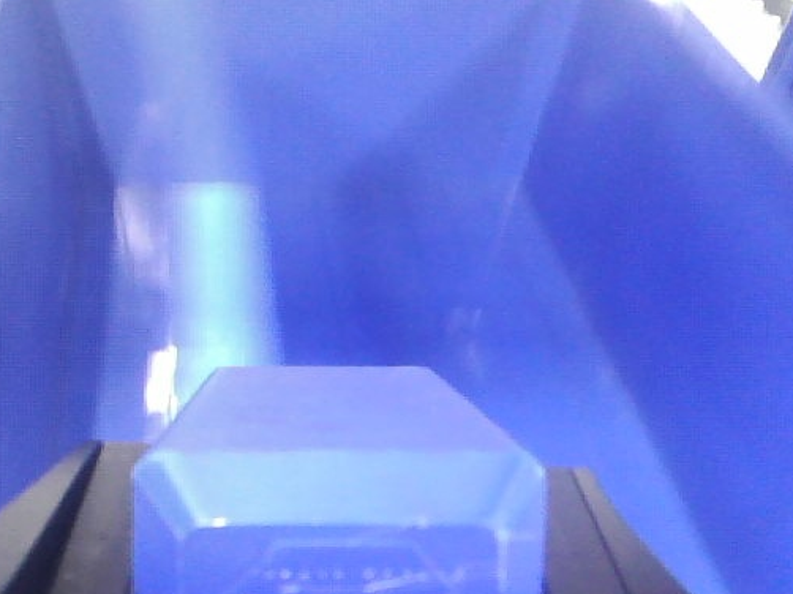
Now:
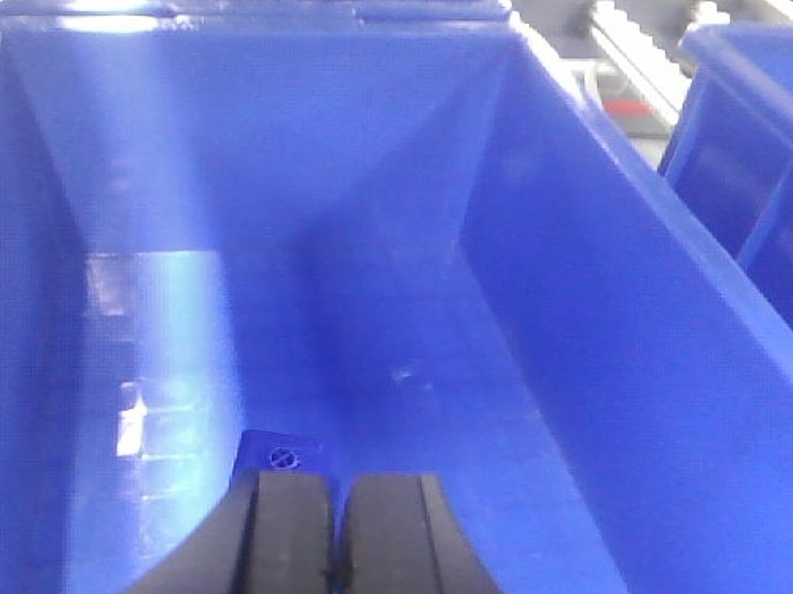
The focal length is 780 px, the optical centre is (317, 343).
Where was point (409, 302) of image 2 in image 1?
[466, 246]
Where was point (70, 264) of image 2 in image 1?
[98, 195]
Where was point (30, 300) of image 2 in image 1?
[52, 225]
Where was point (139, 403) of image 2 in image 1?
[170, 344]
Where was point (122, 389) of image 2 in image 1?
[151, 327]
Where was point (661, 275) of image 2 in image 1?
[779, 205]
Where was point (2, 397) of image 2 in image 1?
[16, 324]
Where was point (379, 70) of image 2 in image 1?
out of view
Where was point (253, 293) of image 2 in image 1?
[295, 231]
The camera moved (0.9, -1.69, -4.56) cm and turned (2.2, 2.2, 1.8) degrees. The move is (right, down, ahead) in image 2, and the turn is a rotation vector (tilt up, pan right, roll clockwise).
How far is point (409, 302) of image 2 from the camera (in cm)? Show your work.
Match in image 1: (466, 246)
Lens distortion: small
Corrected for the turn = (466, 246) rotated by (-2.2, -2.2, -1.8) degrees = (432, 273)
Parallax in y = 273 - 302 = -29 px
Pixels from centre = 273 - 343 = -70 px
Depth = (focal length * move down - pixels from centre * move ahead) / parallax = (780 * (-1.69) - (-70) * (-4.56)) / (-29) = (-1318.2 - 319.2) / (-29) = -1637.4 / (-29) = 56.5 cm
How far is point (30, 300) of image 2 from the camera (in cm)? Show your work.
Match in image 1: (52, 225)
Lens distortion: small
Corrected for the turn = (52, 225) rotated by (-2.2, -2.2, -1.8) degrees = (16, 263)
Parallax in y = 263 - 300 = -37 px
Pixels from centre = 263 - 343 = -80 px
Depth = (focal length * move down - pixels from centre * move ahead) / parallax = (780 * (-1.69) - (-80) * (-4.56)) / (-37) = (-1318.2 - 364.8) / (-37) = -1683 / (-37) = 45.5 cm
